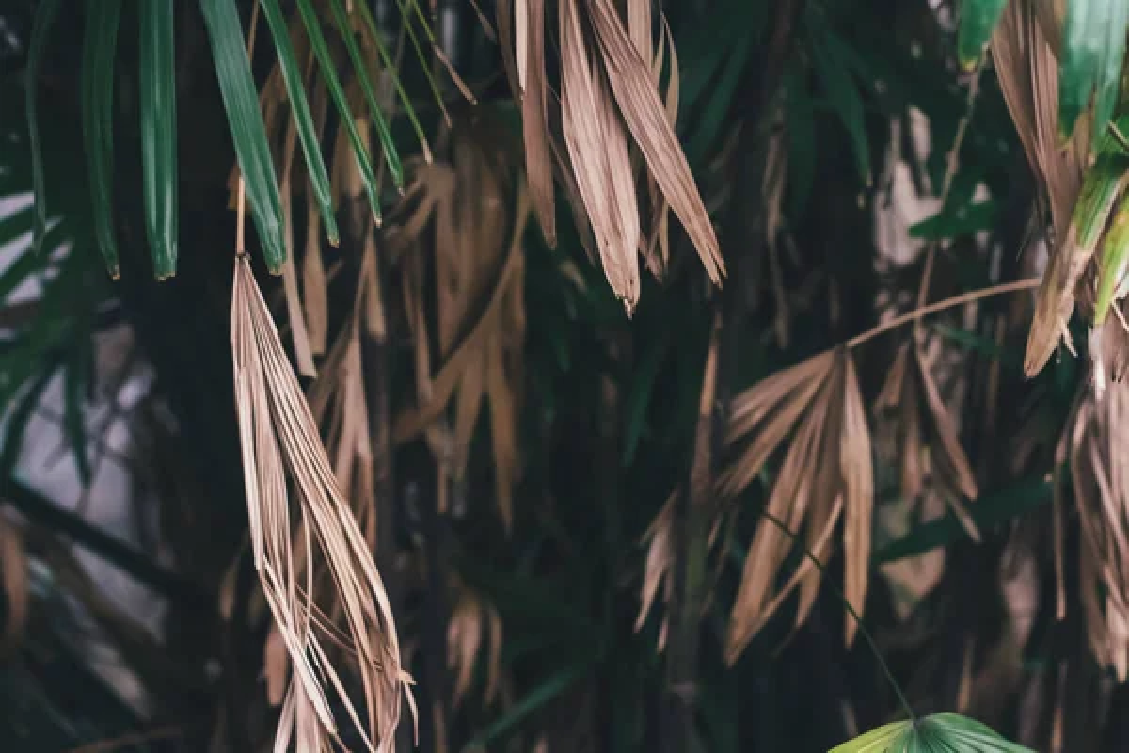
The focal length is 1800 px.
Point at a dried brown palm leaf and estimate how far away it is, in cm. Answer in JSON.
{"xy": [465, 309], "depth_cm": 147.0}
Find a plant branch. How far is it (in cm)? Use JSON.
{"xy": [949, 179], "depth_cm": 151.8}
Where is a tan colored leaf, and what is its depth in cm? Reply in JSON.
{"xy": [855, 496], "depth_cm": 142.9}
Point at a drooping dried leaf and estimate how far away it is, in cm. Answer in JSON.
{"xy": [781, 514], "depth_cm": 147.3}
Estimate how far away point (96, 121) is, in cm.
117.2
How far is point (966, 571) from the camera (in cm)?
158.0
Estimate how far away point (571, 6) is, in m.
1.176
